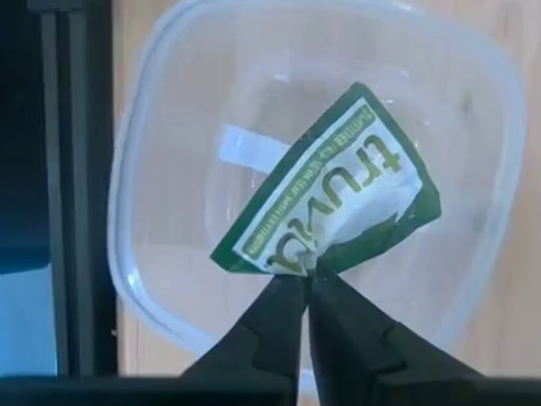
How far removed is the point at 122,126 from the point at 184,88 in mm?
31

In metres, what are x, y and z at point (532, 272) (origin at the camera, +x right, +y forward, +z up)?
(0.080, 0.132, -0.021)

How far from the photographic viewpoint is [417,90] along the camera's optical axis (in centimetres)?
13.5

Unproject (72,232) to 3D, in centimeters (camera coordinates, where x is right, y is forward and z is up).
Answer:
(-8.0, 17.0, -1.2)

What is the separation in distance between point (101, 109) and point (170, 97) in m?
0.03

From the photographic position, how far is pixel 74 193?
166mm

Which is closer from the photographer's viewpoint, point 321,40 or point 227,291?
point 321,40

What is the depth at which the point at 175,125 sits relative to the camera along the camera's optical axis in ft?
0.50

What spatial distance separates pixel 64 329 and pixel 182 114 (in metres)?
0.10

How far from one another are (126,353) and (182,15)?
0.435ft

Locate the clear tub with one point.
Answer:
[155,151]

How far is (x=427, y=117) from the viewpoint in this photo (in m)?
0.14

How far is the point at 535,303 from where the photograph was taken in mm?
133

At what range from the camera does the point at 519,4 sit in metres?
0.12

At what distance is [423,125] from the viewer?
13.5 cm

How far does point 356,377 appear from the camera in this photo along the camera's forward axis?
2.48 inches

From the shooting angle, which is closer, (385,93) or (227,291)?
(385,93)

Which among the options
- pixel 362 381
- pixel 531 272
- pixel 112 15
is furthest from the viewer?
pixel 112 15
